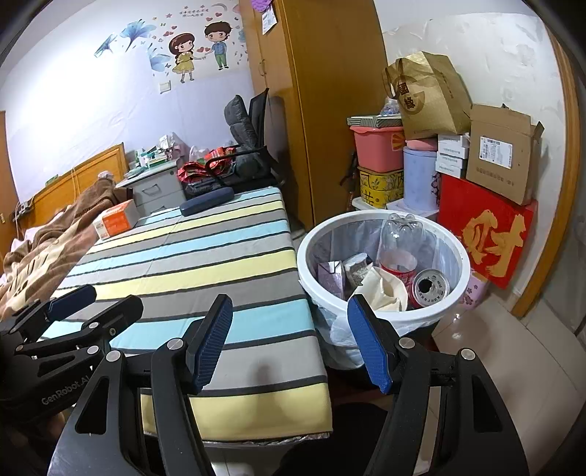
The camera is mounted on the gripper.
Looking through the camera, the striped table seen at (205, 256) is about 35.0 centimeters away.
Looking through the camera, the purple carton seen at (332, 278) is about 32.1 centimeters away.
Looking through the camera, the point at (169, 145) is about 127.1 centimeters away.
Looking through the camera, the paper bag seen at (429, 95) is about 51.1 centimeters away.
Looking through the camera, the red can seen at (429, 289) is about 21.4 centimeters away.
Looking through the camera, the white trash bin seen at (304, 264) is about 27.9 centimeters away.
